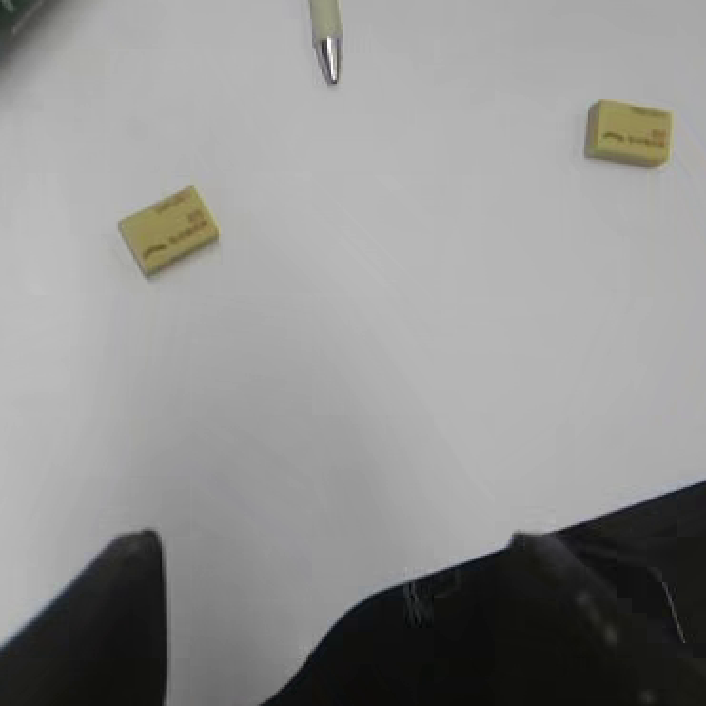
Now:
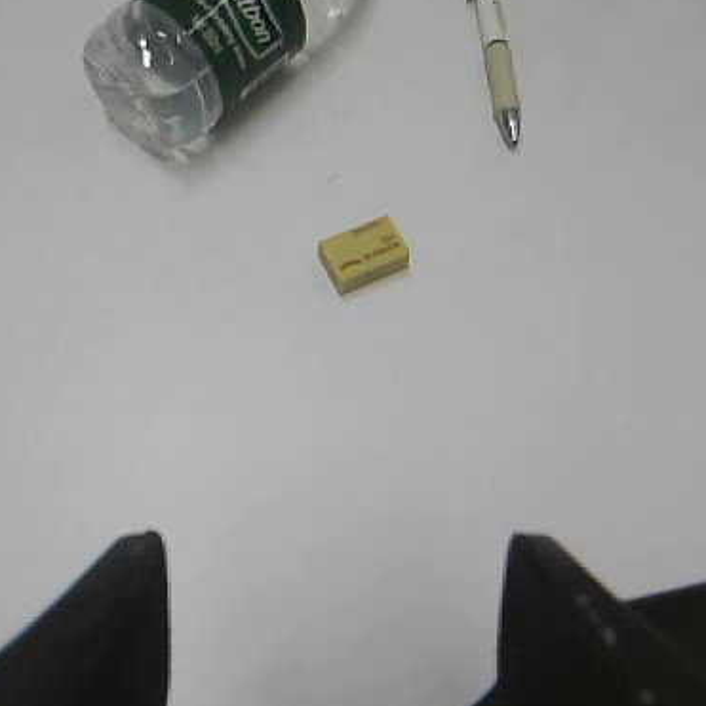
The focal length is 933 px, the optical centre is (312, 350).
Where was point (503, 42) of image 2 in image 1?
out of view
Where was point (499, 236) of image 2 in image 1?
[316, 199]
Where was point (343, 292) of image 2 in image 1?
[149, 273]
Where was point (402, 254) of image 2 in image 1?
[211, 233]
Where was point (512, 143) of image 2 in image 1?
[332, 82]
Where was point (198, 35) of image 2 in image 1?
out of view
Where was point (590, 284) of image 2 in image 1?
[407, 253]
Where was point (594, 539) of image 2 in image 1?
[397, 527]
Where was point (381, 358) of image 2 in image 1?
[192, 350]
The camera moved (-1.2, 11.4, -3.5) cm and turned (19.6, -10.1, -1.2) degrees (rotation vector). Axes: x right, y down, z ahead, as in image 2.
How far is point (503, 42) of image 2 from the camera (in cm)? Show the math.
Match in image 1: out of view, so can't triangulate
Estimated depth ≈ 42.7 cm
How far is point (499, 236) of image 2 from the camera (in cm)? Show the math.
Match in image 1: (316, 199)
Lens distortion: small
With the camera's turn undone = (316, 199) rotated by (-19.6, 10.1, 1.2) degrees = (484, 524)
Shift in y = 524 − 236 = 288 px
Pixels from centre = 524 − 350 = 174 px
Depth = (focal length × move down − pixels from centre × move ahead) ÷ shift = (933 × 11.4 − 174 × (-3.5)) ÷ 288 = (10636.2 − (-609)) ÷ 288 = 11245.2 ÷ 288 = 39.0 cm
